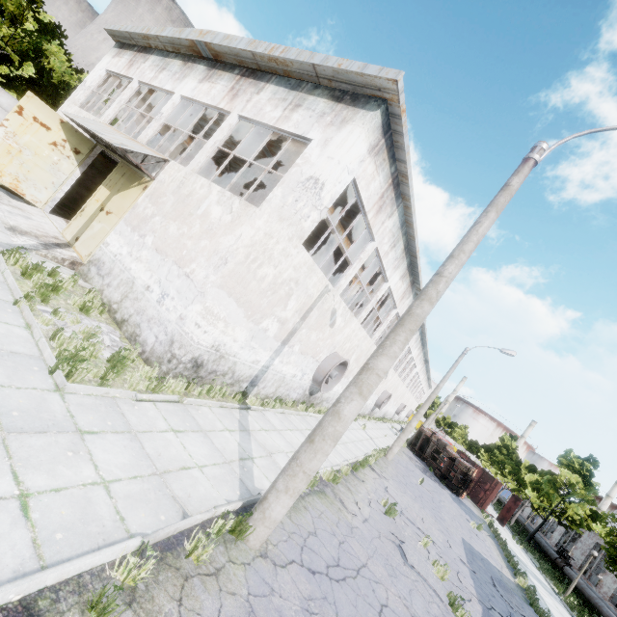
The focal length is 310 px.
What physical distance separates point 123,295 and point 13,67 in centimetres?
2075

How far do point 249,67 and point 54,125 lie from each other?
9.07 m

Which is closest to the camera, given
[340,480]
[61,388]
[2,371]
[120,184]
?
[2,371]

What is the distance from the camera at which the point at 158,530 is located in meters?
4.12

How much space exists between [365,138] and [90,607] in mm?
10302

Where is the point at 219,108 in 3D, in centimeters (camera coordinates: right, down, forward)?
(-335, -752, 1160)

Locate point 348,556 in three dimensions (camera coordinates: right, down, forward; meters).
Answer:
(0.90, 5.59, 6.95)

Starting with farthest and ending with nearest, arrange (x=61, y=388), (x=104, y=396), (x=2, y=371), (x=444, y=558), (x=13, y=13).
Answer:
(x=13, y=13)
(x=444, y=558)
(x=104, y=396)
(x=61, y=388)
(x=2, y=371)

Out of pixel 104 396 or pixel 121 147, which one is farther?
pixel 121 147

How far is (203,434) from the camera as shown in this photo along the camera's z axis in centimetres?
736

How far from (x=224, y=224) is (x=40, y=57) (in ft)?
78.2

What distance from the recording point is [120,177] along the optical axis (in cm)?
1238

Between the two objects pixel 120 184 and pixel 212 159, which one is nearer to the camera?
pixel 120 184

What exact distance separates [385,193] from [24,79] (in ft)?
79.5

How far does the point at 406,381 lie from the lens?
38.8 metres

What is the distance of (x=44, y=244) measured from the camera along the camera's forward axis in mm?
10875

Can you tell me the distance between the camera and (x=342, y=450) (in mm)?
14414

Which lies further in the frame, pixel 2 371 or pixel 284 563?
pixel 284 563

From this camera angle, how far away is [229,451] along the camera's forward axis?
7.47 m

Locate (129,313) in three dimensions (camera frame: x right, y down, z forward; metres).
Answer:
(-5.48, 0.16, 9.45)

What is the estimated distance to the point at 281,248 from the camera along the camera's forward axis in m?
8.65

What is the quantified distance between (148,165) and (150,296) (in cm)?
595

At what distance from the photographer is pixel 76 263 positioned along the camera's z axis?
1111 centimetres
